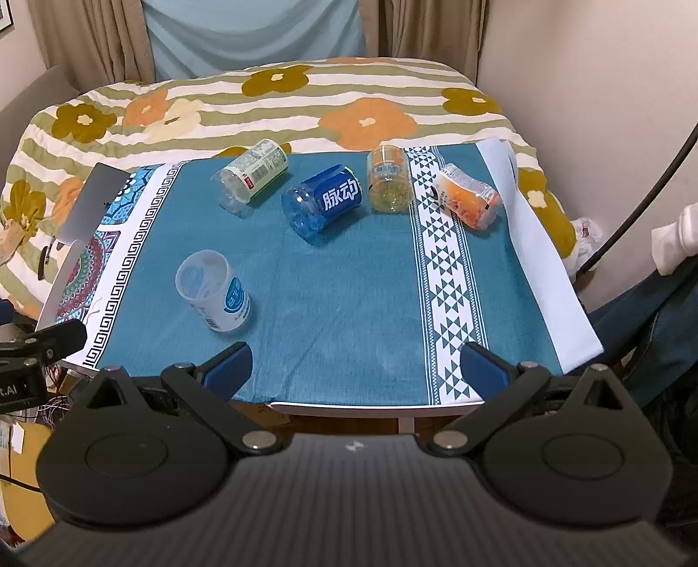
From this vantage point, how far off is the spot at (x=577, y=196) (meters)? Depth: 0.80 meters.
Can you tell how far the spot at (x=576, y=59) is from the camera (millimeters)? Depth: 631 millimeters.
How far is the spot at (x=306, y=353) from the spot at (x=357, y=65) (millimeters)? Looks like 1193 millimeters.
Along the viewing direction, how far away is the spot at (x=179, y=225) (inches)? It's 17 inches away.
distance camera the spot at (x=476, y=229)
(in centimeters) Around 41 centimeters.
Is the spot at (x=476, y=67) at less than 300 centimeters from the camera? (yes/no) yes
